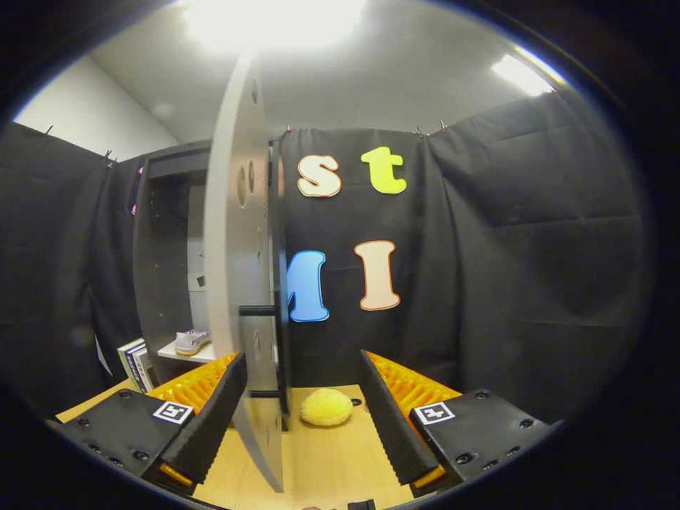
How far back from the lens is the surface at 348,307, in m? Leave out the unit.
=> 0.885
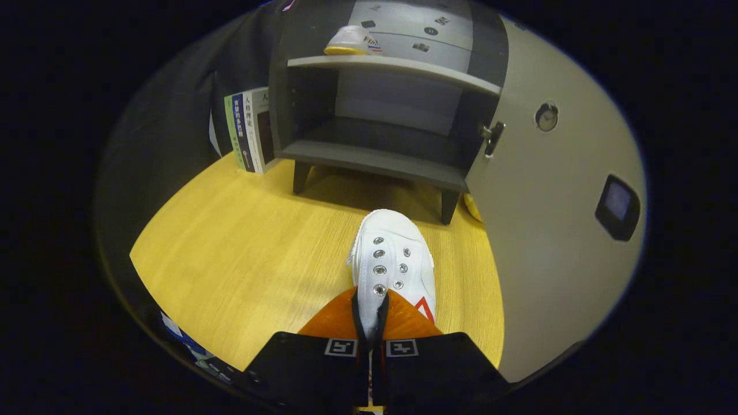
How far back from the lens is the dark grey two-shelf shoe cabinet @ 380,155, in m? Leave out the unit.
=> 0.316
